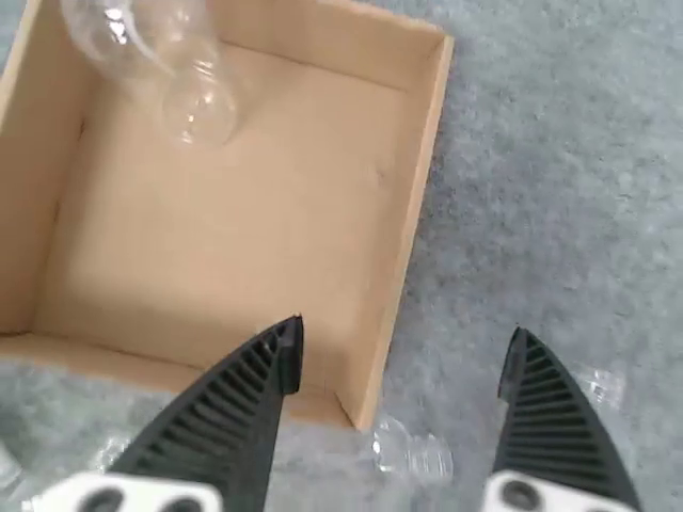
From the camera, how far is the capped bottle at [176, 75] (centimetres)?

23.1 centimetres.

From the camera, how far is point [388, 287] (centimetres)?

19.3 centimetres.

From the camera, how far is point [197, 75] (centimetres)?

23.4 centimetres.

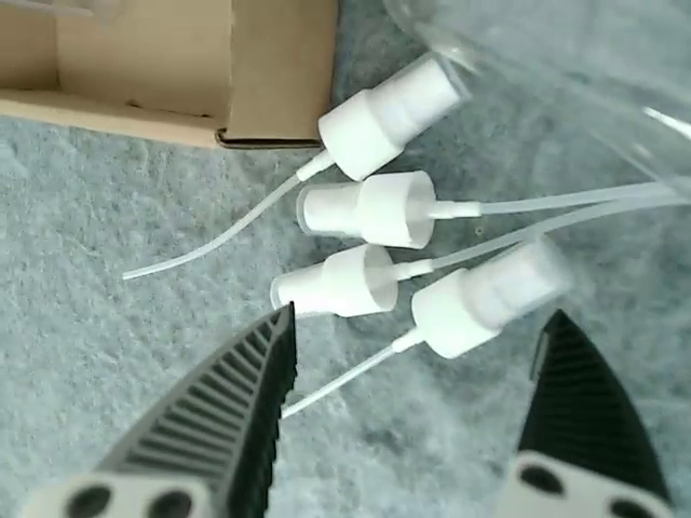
From the camera, how far is point [472, 149] (centimetres)?

15.5 centimetres.

From the camera, how far is point [612, 173] (centimetres)?

13.8 centimetres.

From the camera, how far is point [637, 340] (centimetres)?

14.4 centimetres.

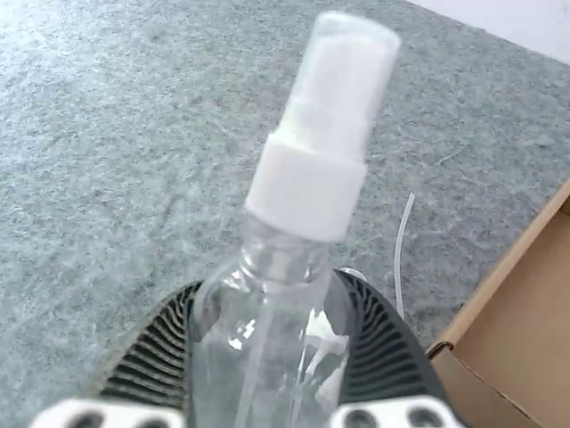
From the camera, how far is point [29, 94] (centimetres)?

32.9 centimetres.

From the camera, how far is point [154, 228] (centimetres)?

25.6 centimetres.

From the camera, how far is point [61, 382] (centimetres)?

20.4 centimetres.

